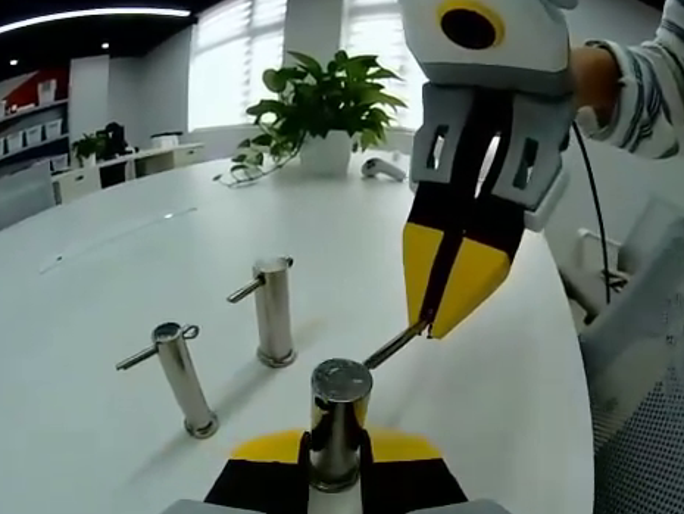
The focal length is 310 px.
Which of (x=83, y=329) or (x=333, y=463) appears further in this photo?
(x=83, y=329)

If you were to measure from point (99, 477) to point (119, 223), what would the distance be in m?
0.467

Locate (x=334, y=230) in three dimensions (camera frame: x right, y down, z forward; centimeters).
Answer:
(-1.0, -3.5, 41.6)

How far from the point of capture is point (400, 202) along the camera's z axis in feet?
1.973

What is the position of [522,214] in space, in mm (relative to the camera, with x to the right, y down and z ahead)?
(75, -20, 114)

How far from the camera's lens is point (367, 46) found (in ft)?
7.131

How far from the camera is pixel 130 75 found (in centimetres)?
365.7

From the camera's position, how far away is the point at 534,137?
0.114 m

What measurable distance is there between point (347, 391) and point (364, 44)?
2786 millimetres

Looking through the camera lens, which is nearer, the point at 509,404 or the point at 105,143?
the point at 509,404

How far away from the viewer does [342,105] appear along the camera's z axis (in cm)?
70.6

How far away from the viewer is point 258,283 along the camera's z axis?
154 millimetres

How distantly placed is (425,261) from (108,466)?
0.186 meters

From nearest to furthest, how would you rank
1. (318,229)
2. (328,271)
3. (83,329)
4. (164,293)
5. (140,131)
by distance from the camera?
(83,329) < (164,293) < (328,271) < (318,229) < (140,131)

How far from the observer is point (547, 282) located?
0.327m

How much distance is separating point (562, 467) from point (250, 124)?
3524mm

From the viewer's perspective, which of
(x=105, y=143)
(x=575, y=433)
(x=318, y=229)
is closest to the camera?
(x=575, y=433)

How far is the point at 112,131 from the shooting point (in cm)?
263.6

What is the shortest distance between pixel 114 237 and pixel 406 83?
2383 mm

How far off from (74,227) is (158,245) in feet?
0.934

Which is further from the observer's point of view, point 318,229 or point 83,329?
point 318,229

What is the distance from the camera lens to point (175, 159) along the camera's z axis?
270.0cm

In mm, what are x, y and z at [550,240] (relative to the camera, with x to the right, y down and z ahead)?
(1391, -150, 1749)
